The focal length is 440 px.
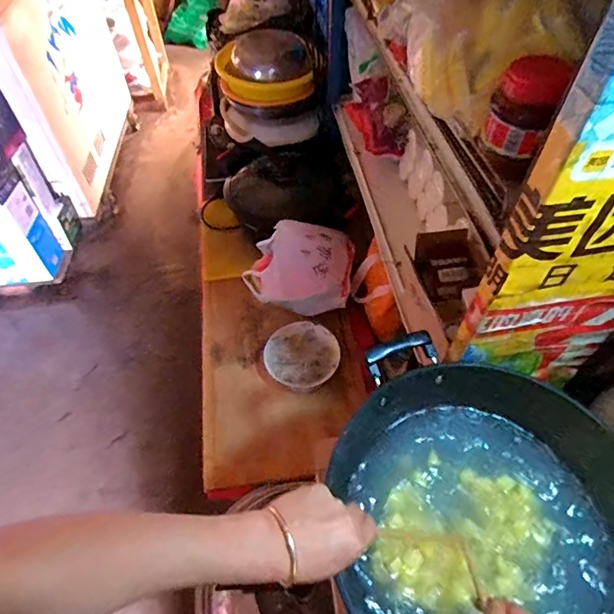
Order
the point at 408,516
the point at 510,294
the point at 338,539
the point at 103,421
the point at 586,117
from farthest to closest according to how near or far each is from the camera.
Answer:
the point at 103,421 > the point at 408,516 > the point at 510,294 > the point at 338,539 > the point at 586,117

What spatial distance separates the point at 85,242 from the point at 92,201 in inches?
8.16

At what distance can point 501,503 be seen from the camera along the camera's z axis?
57.1 centimetres

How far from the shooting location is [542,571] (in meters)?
0.524

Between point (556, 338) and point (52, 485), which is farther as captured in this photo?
point (52, 485)

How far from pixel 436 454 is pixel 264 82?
126.2cm

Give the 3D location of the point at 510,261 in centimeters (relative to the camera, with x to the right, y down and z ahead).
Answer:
(20.7, -4.6, 44.8)

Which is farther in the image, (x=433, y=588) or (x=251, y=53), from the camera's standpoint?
(x=251, y=53)

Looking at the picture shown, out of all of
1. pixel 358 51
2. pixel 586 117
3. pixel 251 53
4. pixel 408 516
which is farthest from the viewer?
pixel 251 53

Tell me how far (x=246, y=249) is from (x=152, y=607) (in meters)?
1.096

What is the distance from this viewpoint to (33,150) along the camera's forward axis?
1804 mm

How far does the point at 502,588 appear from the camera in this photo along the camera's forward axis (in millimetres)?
514

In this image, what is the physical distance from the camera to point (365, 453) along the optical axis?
58.6 cm

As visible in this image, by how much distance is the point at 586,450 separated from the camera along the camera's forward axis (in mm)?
607

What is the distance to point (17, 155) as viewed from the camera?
1.710 m

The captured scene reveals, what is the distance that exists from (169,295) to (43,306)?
2.074 feet

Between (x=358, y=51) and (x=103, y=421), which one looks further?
(x=103, y=421)

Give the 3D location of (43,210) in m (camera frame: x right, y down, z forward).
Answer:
(-1.169, -0.428, 1.958)

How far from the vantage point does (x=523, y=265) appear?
45.3 centimetres

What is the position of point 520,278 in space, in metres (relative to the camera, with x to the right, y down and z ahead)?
(0.228, -0.030, 0.471)

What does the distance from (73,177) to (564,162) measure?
222.2cm

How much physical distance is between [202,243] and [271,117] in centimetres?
53.0

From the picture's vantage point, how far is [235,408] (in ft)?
3.498
